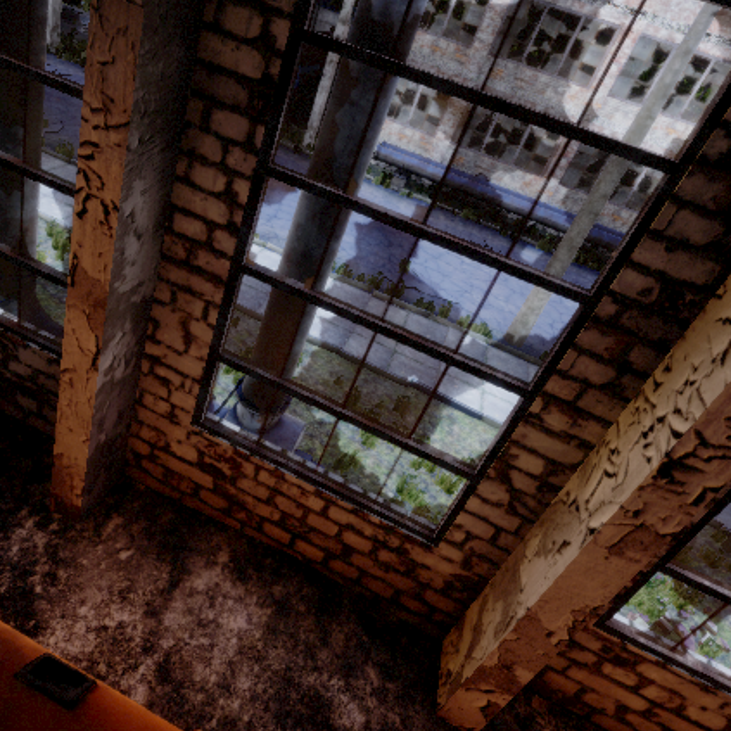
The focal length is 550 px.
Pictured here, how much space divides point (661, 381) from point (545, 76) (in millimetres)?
19685

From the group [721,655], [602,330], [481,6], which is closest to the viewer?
[602,330]

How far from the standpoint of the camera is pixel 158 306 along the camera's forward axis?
17.5 ft

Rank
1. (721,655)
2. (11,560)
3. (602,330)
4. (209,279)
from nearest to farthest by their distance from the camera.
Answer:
(602,330) → (209,279) → (11,560) → (721,655)

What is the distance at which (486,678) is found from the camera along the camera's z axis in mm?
5612

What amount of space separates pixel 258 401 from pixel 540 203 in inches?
706

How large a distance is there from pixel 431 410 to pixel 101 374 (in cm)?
706

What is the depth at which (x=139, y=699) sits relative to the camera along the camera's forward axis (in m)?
5.18

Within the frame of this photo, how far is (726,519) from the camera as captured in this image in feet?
38.1

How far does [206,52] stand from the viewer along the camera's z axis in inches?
156

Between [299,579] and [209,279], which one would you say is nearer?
[209,279]

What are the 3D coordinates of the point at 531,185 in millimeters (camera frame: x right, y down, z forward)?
(6577, -7319, 22349)

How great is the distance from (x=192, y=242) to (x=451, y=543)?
3.93 meters

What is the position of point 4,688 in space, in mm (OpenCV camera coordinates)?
(-2073, 1825, 3204)

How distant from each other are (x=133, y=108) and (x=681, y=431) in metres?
4.25

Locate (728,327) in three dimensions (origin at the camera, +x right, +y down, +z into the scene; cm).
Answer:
(230, -28, 384)

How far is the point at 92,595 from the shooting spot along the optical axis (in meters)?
5.64

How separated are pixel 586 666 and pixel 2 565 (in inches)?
238

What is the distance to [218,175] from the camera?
4467 mm

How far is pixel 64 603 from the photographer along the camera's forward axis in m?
5.50

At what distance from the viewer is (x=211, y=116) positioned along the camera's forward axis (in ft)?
13.8

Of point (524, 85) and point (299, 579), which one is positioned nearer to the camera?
point (299, 579)

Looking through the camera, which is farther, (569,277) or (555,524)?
(569,277)
